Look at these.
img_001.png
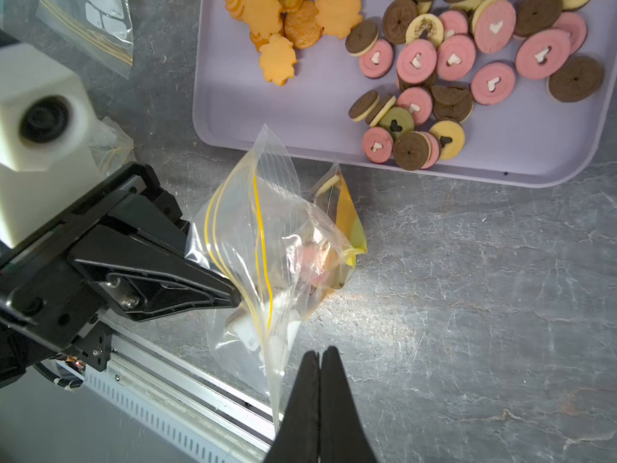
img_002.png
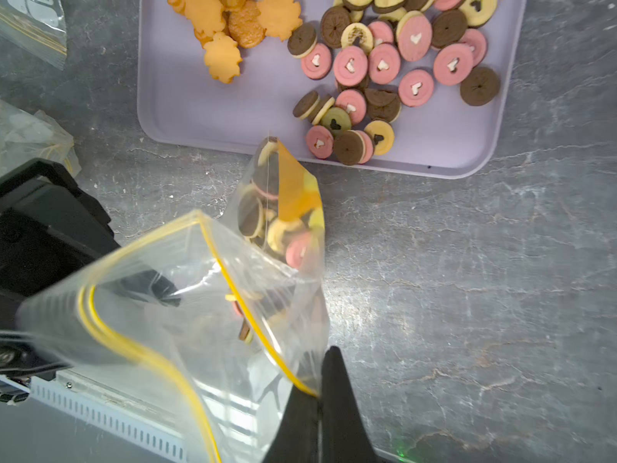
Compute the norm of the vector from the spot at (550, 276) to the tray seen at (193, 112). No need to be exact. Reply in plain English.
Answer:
Between the spot at (550, 276) and the tray seen at (193, 112), the distance is 407 mm.
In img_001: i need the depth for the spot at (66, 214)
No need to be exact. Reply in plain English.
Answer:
Relative to the camera, the spot at (66, 214) sits at a depth of 142 mm.
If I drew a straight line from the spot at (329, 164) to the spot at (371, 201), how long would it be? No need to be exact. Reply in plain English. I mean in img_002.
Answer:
Going straight from the spot at (329, 164) to the spot at (371, 201) covers 57 mm.
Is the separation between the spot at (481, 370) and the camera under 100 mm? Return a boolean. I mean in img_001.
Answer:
False
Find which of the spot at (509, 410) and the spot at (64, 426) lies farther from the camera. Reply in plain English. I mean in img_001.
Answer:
Between the spot at (509, 410) and the spot at (64, 426), the one lying at greater depth is the spot at (64, 426).
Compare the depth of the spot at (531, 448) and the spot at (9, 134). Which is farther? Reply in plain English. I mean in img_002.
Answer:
Between the spot at (531, 448) and the spot at (9, 134), the object deeper in the scene is the spot at (9, 134).
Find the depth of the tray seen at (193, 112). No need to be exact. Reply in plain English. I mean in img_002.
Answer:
The estimated depth of the tray seen at (193, 112) from the camera is 304 mm.
